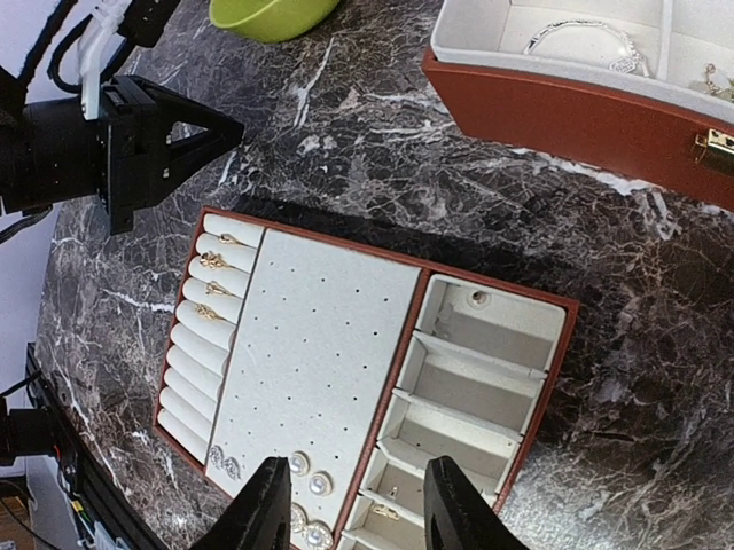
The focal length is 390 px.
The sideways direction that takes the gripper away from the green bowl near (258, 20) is right.
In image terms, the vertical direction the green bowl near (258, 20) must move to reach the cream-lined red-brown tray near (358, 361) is down.
